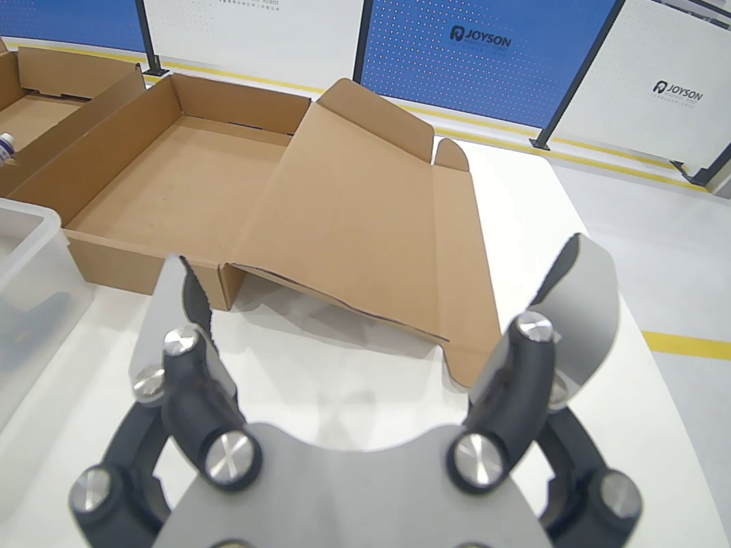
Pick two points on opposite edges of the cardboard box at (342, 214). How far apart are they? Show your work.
Actual size: about 48.3 cm
Endpoints: (77, 141), (485, 254)
Apparent size = sqrt((485 - 77)^2 + (254 - 141)^2) = 423 px
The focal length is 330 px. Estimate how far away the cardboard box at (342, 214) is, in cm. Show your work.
Depth = focal length * actual size / apparent size = 330 * 48.3 / 423 = 37.7 cm
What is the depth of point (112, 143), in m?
0.380
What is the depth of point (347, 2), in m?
2.020
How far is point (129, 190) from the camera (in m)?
0.383
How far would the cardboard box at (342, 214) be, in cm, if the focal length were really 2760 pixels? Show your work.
Depth = focal length * actual size / apparent size = 2760 * 48.3 / 423 = 315.1 cm
